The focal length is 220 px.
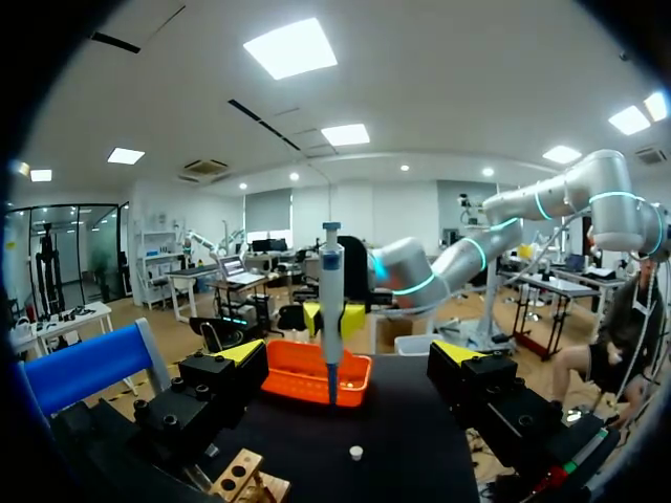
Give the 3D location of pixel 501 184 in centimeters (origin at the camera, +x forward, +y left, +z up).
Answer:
(449.7, -402.3, 200.1)

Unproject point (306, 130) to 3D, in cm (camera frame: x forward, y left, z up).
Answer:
(262.6, 54.2, 179.8)

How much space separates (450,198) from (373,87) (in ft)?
12.826

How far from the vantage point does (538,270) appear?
290.9cm

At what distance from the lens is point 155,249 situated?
3.317 m

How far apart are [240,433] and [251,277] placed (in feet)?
6.508

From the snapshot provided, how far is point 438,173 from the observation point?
4.295 m

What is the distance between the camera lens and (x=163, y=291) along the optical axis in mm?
3211

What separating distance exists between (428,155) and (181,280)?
459.6 cm

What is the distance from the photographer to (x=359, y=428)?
36.7cm

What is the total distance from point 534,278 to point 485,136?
208.1 centimetres

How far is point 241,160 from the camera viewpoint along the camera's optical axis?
11.142 feet

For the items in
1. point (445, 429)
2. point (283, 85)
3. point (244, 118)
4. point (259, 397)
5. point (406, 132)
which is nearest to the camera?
point (445, 429)

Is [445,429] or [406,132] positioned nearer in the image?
[445,429]

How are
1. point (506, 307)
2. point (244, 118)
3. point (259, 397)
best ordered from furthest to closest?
1. point (506, 307)
2. point (244, 118)
3. point (259, 397)

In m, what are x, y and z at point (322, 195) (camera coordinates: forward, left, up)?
(5.310, 0.592, 1.645)

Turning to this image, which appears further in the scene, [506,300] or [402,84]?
[506,300]

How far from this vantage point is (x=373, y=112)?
2197mm

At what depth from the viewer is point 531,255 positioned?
3.049 meters

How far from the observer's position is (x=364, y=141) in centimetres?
301.4

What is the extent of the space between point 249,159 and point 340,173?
6.372 ft

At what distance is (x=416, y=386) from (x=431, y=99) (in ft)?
8.285

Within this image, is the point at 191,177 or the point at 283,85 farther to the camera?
the point at 191,177
